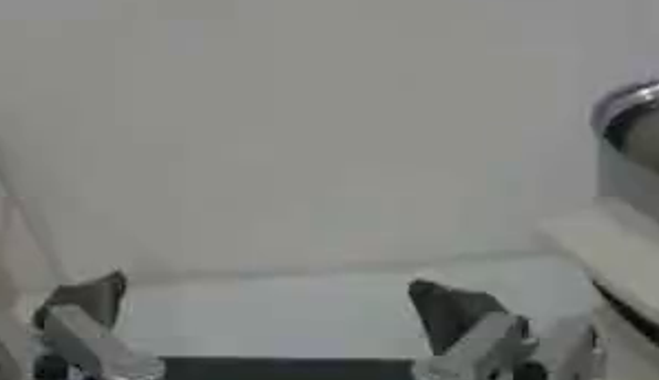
Estimate, in the real 3D scene, the distance from pixel (206,118) to pixel (476,118). A rough figure will do.
Answer:
23 cm.
Estimate the distance that separates pixel (560,102) and pixel (538,82). A rough figure will do.
Answer:
3 cm.
What's the as-the-crow-flies distance from pixel (467,96) to pixel (153,107)? A rough figure will do.
Answer:
27 cm.
Is pixel (153,107) more distant from the camera than 100 cm? Answer yes or no.
Answer:
No.
How far away from the viewer does pixel (206,118) sit? A rough figure will do.
Answer:
62 cm.
